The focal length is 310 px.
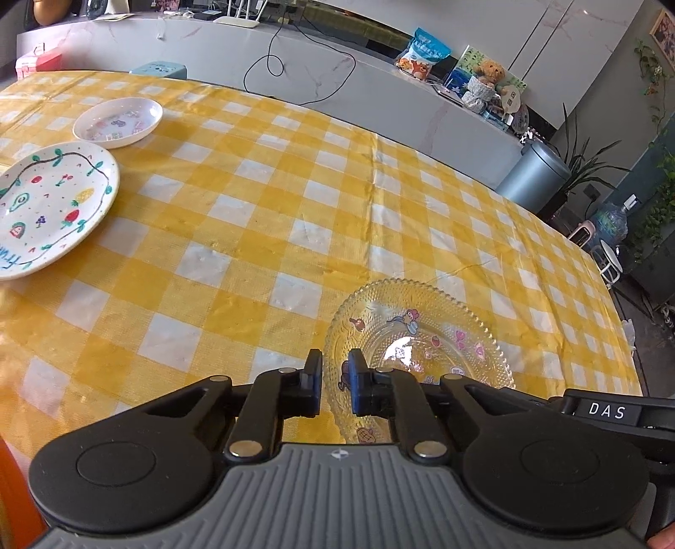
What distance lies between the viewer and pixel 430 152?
53.96 inches

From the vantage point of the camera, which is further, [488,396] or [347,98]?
[347,98]

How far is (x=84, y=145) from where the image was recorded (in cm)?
18.4

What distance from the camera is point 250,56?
105.7cm

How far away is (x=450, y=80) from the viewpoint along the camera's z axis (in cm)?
126.6

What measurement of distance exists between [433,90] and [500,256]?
1.224 meters

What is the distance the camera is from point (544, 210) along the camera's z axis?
1.494 meters

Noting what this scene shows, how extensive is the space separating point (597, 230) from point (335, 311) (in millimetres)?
2295

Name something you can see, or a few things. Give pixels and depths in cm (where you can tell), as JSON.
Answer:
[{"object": "clear glass plate", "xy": [422, 334]}, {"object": "grey bin", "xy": [536, 178], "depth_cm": 118.3}, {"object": "long grey counter", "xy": [295, 76], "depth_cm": 113.7}, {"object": "white shallow bowl", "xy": [118, 123], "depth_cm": 22.9}, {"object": "yellow checked tablecloth", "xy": [253, 211], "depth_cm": 22.6}]

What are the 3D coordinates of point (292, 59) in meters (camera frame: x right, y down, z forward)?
(-0.192, -0.935, 1.074)

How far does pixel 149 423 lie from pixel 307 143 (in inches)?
12.05

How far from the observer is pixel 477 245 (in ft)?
1.034

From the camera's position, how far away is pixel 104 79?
27.7cm

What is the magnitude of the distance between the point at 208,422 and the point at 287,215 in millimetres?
188

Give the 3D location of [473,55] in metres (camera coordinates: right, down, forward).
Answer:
(0.659, -1.103, 1.136)

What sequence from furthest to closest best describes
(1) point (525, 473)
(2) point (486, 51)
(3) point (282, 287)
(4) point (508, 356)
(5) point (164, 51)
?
(2) point (486, 51)
(5) point (164, 51)
(4) point (508, 356)
(3) point (282, 287)
(1) point (525, 473)

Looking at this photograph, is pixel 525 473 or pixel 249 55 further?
pixel 249 55

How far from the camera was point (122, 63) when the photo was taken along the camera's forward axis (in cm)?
98.2
